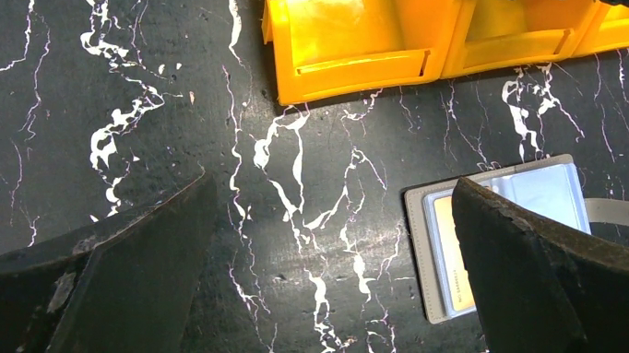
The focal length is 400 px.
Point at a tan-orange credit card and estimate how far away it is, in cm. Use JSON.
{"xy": [460, 290], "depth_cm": 30.1}
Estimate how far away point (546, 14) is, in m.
0.330
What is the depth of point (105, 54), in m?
0.273
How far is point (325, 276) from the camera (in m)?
0.293
